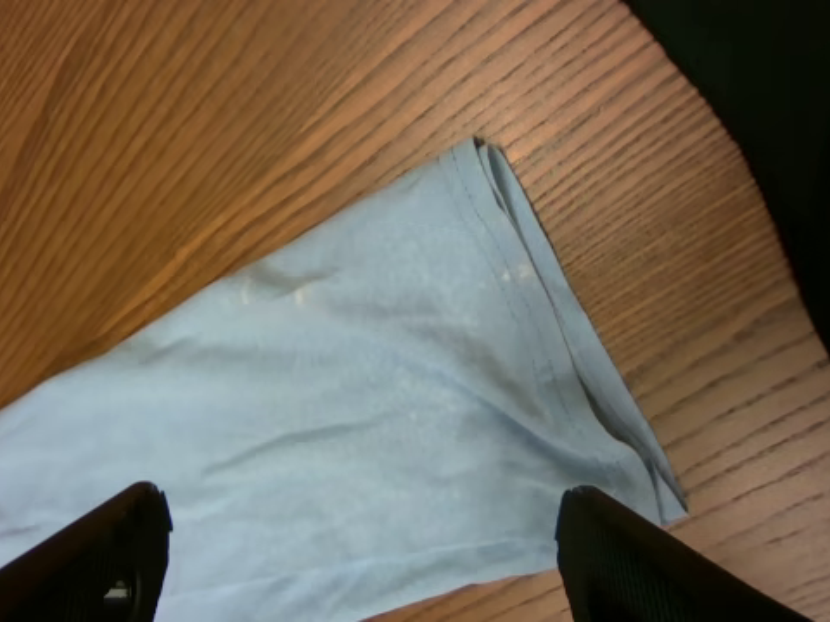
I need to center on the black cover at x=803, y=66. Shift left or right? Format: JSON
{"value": "right"}

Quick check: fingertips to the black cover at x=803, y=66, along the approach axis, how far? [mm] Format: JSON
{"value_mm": 124}

